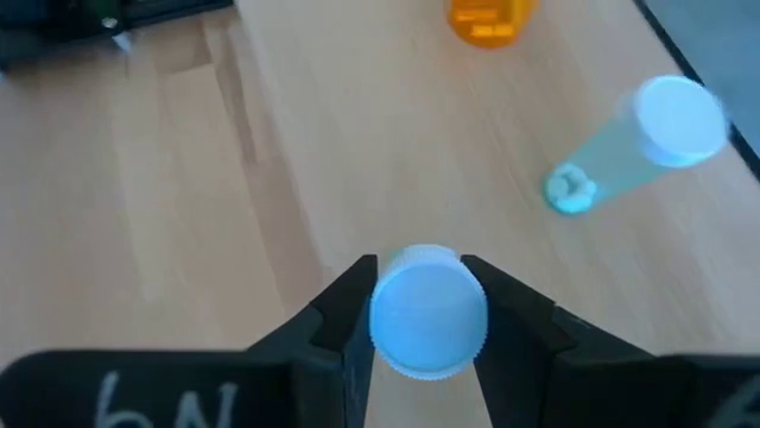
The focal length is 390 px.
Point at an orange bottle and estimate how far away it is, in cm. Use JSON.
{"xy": [489, 18], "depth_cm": 18.2}
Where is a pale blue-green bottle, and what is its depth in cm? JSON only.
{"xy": [428, 314], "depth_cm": 8.0}
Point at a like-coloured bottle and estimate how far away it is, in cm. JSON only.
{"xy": [629, 143], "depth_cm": 11.6}
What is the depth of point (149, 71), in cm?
34.1
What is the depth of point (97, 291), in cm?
28.0
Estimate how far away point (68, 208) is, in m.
0.298
